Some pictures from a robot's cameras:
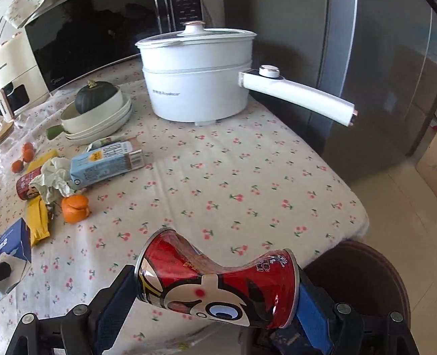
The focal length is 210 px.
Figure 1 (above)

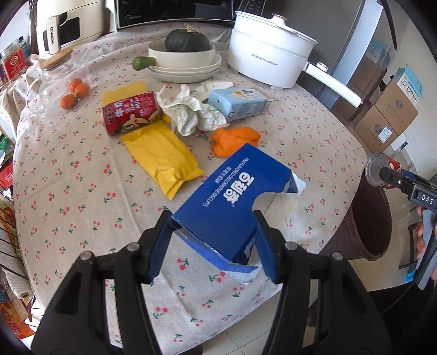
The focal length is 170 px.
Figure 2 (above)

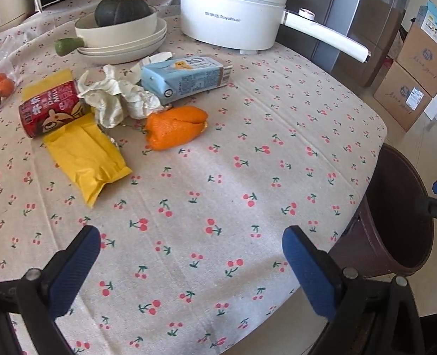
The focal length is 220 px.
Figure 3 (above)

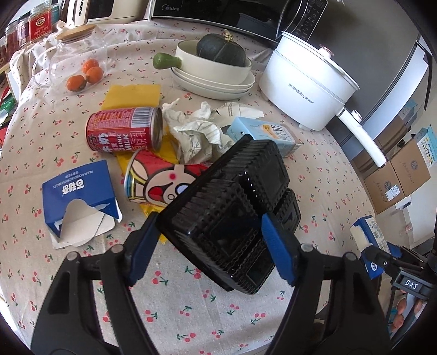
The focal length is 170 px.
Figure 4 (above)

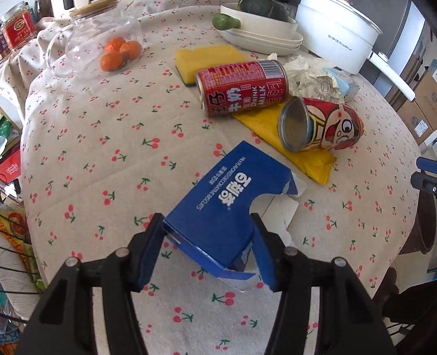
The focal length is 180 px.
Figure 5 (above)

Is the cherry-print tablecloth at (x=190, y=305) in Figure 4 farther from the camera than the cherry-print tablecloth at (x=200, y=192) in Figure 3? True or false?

false

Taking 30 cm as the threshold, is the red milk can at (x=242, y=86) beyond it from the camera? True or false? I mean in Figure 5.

false

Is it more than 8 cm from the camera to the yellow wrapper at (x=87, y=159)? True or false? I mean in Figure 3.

true

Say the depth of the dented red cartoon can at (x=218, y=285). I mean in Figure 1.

8.1 cm

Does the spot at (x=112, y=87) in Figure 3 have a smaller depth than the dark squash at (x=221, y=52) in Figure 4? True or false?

true

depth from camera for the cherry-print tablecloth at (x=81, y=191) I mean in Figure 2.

17.8 cm

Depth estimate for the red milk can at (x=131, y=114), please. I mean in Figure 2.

21.0 cm

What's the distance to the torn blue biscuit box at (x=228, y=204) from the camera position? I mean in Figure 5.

11.0 cm

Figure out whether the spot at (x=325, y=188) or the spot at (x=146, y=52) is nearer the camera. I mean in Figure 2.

the spot at (x=325, y=188)

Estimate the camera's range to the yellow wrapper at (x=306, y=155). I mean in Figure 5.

16.5 cm

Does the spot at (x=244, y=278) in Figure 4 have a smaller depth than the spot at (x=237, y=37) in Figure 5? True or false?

true

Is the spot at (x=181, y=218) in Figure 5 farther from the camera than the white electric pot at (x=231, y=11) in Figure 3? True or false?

false

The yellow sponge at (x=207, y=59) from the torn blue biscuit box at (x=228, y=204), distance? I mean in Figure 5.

18.3 cm

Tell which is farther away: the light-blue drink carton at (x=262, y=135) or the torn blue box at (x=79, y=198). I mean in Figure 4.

the light-blue drink carton

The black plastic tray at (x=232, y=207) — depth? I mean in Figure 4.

9.5 cm

